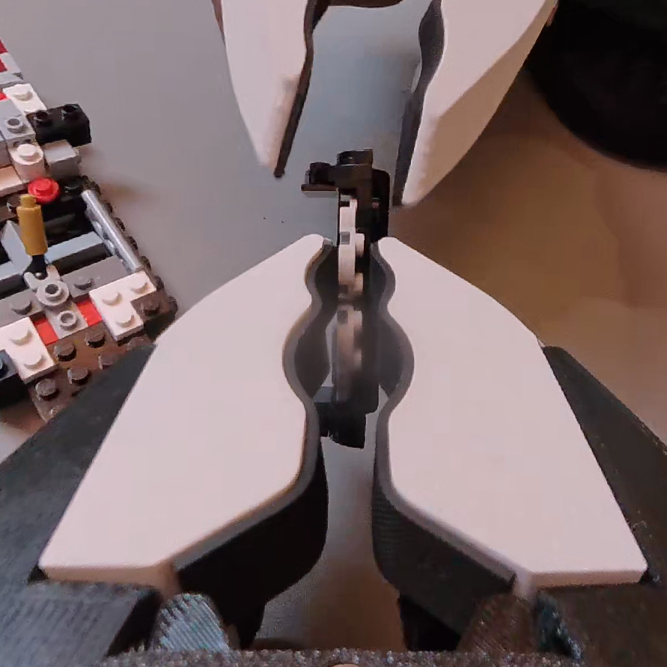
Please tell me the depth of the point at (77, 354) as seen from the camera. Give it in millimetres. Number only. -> 165
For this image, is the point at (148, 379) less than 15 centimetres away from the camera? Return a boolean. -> true
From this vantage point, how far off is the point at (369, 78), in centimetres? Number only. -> 25.8
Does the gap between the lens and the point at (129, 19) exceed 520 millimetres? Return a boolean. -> false
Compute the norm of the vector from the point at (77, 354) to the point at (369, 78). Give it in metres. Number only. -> 0.173
